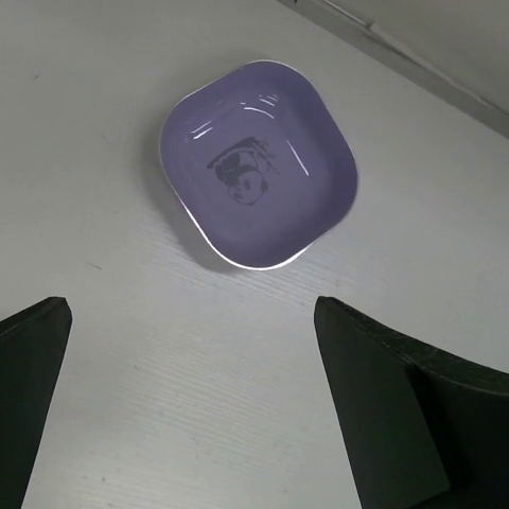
If the end effector travels 100 millimetres straight along where it's pointed, does it stop short of the lavender plate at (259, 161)? Return a boolean.
true
I need to center on the lavender plate. Shift left or right?
right
